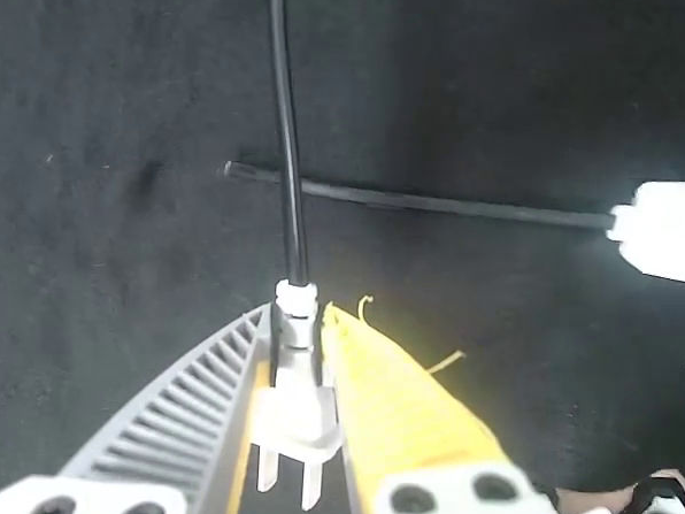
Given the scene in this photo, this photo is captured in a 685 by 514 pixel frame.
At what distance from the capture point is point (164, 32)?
0.556 ft

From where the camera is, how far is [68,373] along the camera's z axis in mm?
222

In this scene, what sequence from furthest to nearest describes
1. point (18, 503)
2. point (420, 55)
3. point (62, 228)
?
point (62, 228), point (420, 55), point (18, 503)

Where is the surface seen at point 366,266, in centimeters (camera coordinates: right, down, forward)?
(0.9, 0.3, 19.4)

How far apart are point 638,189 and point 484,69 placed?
66 millimetres

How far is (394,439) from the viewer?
91mm

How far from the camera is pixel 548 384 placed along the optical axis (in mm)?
206

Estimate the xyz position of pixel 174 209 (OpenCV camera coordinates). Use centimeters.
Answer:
(-6.2, -1.7, 19.1)

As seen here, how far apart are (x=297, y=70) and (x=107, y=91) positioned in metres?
0.066

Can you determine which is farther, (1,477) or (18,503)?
(1,477)

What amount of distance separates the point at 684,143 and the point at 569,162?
0.036 metres

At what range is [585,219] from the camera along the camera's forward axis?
0.182 metres

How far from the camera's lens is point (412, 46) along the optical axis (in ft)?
0.545

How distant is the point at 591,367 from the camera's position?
7.94 inches

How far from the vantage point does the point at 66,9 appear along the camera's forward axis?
0.553 ft

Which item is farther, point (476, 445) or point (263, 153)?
point (263, 153)

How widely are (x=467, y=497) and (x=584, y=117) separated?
0.454ft
